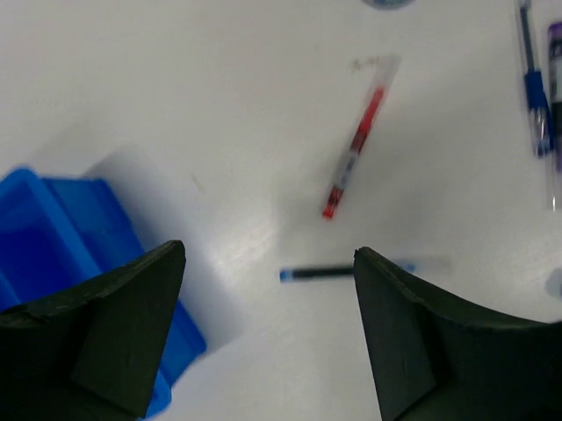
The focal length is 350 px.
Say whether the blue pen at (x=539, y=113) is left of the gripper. no
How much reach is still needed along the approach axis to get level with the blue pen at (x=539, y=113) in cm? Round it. 14cm
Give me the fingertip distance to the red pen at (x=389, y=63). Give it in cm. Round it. 21cm
